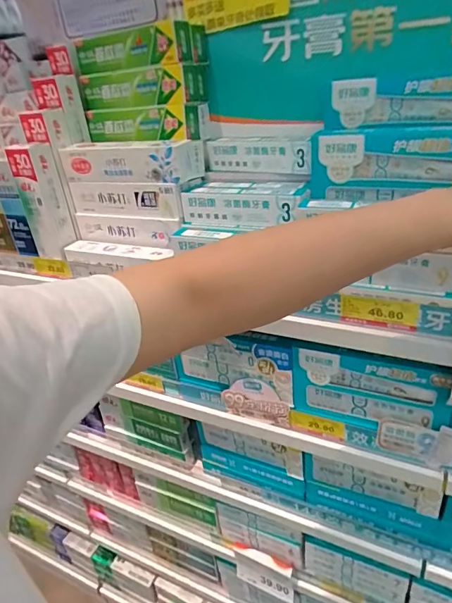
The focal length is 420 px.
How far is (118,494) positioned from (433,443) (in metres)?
0.845

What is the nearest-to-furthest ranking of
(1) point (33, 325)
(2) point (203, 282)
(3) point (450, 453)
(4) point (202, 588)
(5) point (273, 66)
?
(1) point (33, 325)
(2) point (203, 282)
(3) point (450, 453)
(5) point (273, 66)
(4) point (202, 588)

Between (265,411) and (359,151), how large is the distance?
42.0cm

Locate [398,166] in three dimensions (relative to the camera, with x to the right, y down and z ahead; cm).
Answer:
(22.4, -17.5, 54.4)

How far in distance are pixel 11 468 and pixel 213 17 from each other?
74.7 cm

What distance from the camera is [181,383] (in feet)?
2.555

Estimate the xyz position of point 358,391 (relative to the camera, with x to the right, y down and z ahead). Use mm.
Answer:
(194, 131, 612)

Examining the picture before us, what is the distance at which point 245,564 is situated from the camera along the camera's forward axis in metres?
0.953

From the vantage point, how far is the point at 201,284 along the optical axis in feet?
1.225

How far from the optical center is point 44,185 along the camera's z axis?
712 mm

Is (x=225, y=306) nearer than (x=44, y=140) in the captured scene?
Yes

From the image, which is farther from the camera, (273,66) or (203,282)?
(273,66)

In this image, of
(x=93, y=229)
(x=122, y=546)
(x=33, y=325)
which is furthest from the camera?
(x=122, y=546)

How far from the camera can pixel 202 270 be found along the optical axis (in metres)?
0.369

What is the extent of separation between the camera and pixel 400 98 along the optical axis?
21.78 inches

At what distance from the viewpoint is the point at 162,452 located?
91.7 cm

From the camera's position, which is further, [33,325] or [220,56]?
[220,56]

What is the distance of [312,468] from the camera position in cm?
74.7

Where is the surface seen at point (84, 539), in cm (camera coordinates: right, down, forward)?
(-45.8, 76.9, 135.0)

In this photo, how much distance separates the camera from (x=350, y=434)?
643 mm

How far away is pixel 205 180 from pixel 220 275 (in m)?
0.389

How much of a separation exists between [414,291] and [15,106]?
772mm

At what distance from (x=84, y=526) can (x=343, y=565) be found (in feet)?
2.836
